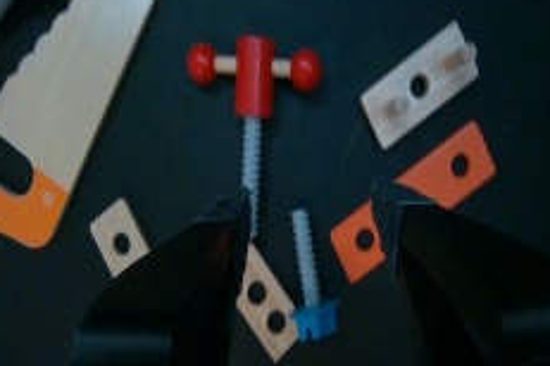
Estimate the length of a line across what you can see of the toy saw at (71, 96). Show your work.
Actual span ≈ 6.5 cm
Endpoints: (14, 72), (106, 111)
Span in pixels = √((106 − 14)² + (111 − 72)²) = 100 px
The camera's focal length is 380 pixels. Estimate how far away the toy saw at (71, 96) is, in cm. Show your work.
Depth = focal length × actual span ÷ span in pixels = 380 × 6.5 ÷ 100 = 24.7 cm
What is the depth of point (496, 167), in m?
0.241
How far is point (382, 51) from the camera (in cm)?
24.3
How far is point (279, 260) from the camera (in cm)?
24.9
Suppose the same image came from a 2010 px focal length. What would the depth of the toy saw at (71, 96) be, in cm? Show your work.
Depth = focal length × actual span ÷ span in pixels = 2010 × 6.5 ÷ 100 = 130.7 cm
